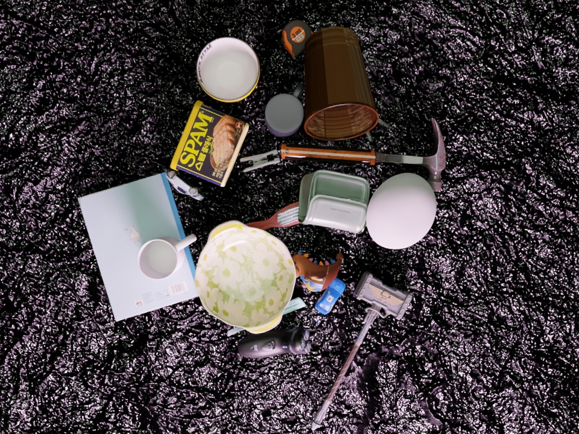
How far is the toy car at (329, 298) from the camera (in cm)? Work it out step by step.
Edge pixels: (341, 280), (319, 312)
Physical size parallel to the image plane: about 7.5 cm
Size in pixels = sqrt((341 - 319)^2 + (312 - 280)^2) = 39 px
Focal length: about 550 px
Depth = focal length * physical size / size in pixels = 550 * 7.5 / 39 = 105.8 cm
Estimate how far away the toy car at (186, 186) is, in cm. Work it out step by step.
Edge pixels: (165, 172), (201, 200)
Physical size parallel to the image plane: about 8.8 cm
Size in pixels = sqrt((201 - 165)^2 + (200 - 172)^2) = 46 px
Depth = focal length * physical size / size in pixels = 550 * 8.8 / 46 = 105.2 cm
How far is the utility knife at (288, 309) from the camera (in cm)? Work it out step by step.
Edge pixels: (228, 336), (303, 301)
Physical size parallel to the image plane: about 16.3 cm
Size in pixels = sqrt((303 - 228)^2 + (336 - 301)^2) = 83 px
Depth = focal length * physical size / size in pixels = 550 * 16.3 / 83 = 108.0 cm
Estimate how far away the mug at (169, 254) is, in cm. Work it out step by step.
Edge pixels: (139, 248), (196, 240)
Physical size parallel to the image plane: about 10.6 cm
Size in pixels = sqrt((196 - 139)^2 + (248 - 240)^2) = 58 px
Depth = focal length * physical size / size in pixels = 550 * 10.6 / 58 = 100.5 cm
